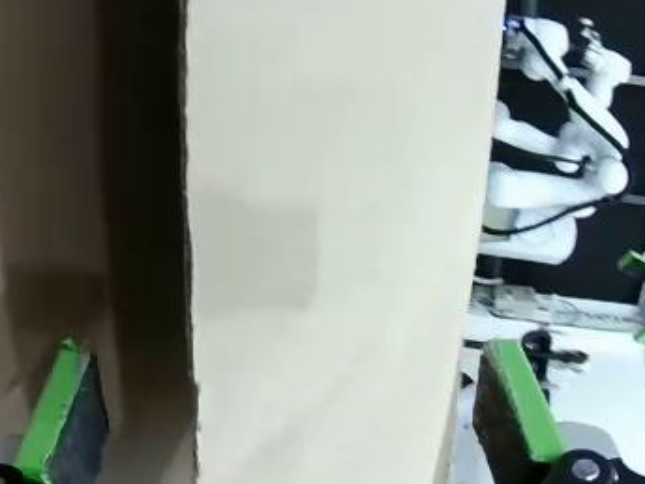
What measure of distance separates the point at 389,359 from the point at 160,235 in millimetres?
79

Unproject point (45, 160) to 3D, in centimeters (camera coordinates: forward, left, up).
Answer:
(14.6, 6.3, 1.8)

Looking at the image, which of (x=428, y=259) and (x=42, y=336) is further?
(x=428, y=259)

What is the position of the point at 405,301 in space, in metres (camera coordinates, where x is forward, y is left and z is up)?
(0.193, -0.024, -0.017)

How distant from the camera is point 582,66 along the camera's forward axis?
2.238m

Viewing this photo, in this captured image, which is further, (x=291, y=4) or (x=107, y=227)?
(x=107, y=227)

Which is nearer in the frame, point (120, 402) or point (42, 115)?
point (42, 115)

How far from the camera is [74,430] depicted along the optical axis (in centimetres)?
11.7

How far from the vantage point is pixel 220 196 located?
123 millimetres

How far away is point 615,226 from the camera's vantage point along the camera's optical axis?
15.813 feet

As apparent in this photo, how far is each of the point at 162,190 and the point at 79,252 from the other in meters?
0.044

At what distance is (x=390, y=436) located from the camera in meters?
0.213

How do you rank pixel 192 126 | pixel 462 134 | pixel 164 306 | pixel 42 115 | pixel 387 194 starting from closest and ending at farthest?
pixel 192 126 → pixel 42 115 → pixel 387 194 → pixel 462 134 → pixel 164 306

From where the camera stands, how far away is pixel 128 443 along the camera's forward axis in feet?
0.658

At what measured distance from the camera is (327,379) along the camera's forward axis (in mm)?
171

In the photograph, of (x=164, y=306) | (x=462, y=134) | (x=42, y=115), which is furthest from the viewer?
(x=164, y=306)

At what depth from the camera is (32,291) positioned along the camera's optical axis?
0.149m

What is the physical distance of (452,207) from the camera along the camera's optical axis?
19.9cm

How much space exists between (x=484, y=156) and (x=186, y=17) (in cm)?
12.6

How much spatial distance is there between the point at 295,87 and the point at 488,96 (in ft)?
0.296

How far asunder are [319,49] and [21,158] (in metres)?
0.068

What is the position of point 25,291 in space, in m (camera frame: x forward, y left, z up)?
(0.146, 0.068, -0.012)

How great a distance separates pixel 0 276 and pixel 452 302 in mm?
140
